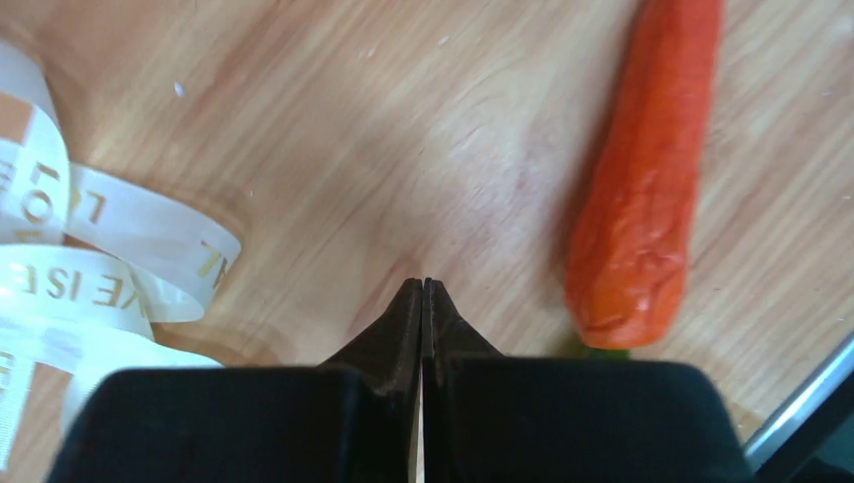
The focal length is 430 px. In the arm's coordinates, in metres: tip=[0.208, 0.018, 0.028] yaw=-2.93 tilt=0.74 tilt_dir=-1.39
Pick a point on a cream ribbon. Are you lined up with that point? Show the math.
Cream ribbon: at (84, 297)
Spot straight below the gripper: (406, 279)
Gap right in the image: about -0.110 m
Gap up in the image: about -0.001 m
Image right, in the arm's axes = (cos(yaw), sin(yaw)) = (cos(-2.93), sin(-2.93)) = (-0.978, -0.210)
Image up, in the arm's axes = (-sin(yaw), cos(yaw)) = (0.210, -0.978)
Move = gap right * image right + gap up * image up = -0.110 * (-0.978, -0.210) + (-0.001) * (0.210, -0.978) = (0.107, 0.024) m
New position = tip + move = (0.208, 0.018) + (0.107, 0.024) = (0.315, 0.042) m
Length of the move = sqrt(0.107^2 + 0.024^2) = 0.110 m
Lined up (within 0.02 m)? 0.110 >= 0.02, so no
